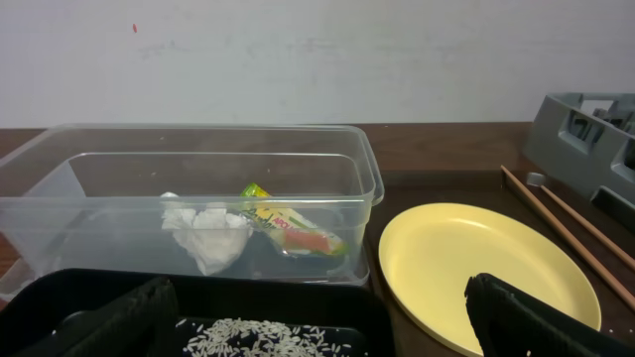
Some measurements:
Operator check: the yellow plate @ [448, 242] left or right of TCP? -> right
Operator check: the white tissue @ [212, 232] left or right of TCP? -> left
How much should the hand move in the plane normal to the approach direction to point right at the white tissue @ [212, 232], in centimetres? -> left: 8.5cm and down: 7.9cm
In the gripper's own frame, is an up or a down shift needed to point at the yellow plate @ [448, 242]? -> down
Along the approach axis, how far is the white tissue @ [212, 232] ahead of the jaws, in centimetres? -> 14.1cm
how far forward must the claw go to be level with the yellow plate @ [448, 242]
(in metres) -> 0.209m
